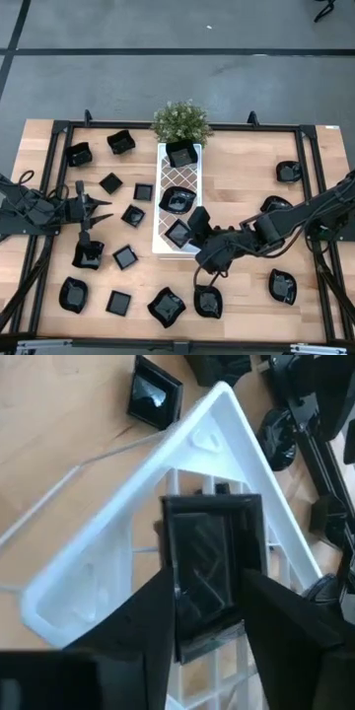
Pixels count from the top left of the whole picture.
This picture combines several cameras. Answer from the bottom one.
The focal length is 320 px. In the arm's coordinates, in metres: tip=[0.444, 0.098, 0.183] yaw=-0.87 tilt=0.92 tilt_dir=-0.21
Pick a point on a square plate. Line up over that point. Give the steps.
Square plate: pixel (205, 574)
Where the gripper would land: (13, 581)
Gap right in the picture ≈ 0.014 m
Gap up in the picture ≈ 0.004 m
Picture right, in the arm's axes = (cos(yaw), sin(yaw)) = (cos(-0.87), sin(-0.87)) = (0.645, -0.764)
Picture up, in the arm's axes = (-sin(yaw), cos(yaw)) = (0.764, 0.645)
Move = gap right × picture right + gap up × picture up = 0.014 × (0.645, -0.764) + 0.004 × (0.764, 0.645) = (0.012, -0.008) m
Goal = tip + move = (0.444, 0.098) + (0.012, -0.008) = (0.456, 0.090) m
Distance to move = √(0.012² + (-0.008)²) = 0.014 m
Lined up before moving (within 0.02 m)? 0.014 < 0.02, so yes
